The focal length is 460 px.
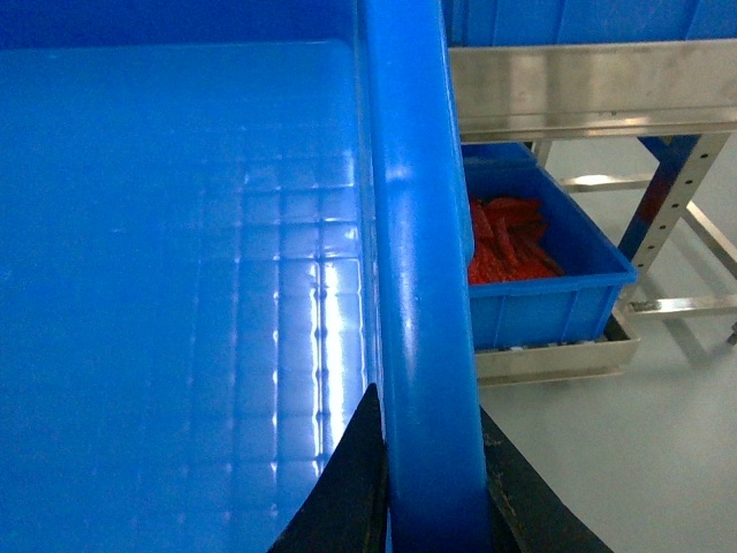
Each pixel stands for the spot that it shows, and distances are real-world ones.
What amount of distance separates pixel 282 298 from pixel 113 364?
0.290 feet

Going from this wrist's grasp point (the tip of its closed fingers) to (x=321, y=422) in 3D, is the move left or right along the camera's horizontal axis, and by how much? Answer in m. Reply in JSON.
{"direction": "left", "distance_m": 0.036}

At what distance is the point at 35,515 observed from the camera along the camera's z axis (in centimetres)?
20.9

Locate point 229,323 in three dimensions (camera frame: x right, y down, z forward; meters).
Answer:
(-0.075, 0.019, 0.235)

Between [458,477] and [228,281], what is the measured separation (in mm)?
194

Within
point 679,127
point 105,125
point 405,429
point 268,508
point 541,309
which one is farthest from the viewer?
point 541,309

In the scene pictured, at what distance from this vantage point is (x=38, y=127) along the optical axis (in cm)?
27.5

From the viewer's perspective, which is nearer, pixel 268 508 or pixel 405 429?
pixel 405 429

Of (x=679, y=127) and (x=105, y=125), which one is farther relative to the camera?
(x=679, y=127)

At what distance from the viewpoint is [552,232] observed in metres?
1.09

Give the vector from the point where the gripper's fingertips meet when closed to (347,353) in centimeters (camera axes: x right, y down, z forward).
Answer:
(-2.4, 1.2, 13.8)

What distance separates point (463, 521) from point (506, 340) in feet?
2.93

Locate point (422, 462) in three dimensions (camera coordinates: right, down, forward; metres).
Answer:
(0.007, 0.027, 0.070)

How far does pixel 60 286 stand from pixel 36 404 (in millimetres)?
60

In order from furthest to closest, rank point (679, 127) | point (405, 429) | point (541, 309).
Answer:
point (541, 309) → point (679, 127) → point (405, 429)

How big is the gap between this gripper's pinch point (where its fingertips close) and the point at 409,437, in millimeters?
30

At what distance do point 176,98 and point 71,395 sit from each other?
0.582 ft

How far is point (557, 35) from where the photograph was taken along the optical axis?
47.8 centimetres

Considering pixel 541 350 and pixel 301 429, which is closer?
pixel 301 429

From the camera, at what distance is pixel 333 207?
26.1cm

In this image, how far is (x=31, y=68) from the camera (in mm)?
284

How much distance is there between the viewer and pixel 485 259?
1039 mm

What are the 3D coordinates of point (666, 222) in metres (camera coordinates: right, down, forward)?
(0.532, -0.117, 0.843)

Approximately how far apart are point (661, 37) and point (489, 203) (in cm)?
68.0

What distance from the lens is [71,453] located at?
216 mm

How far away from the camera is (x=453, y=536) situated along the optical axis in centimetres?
6.7

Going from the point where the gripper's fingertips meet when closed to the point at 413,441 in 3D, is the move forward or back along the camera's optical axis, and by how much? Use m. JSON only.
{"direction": "back", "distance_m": 0.030}
